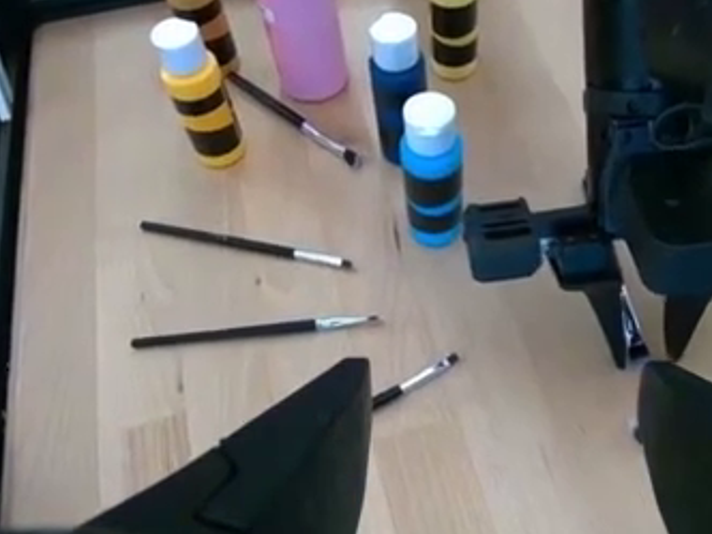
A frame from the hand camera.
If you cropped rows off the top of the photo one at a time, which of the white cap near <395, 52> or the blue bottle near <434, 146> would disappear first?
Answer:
The white cap
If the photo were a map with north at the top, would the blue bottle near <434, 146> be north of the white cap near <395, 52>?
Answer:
No
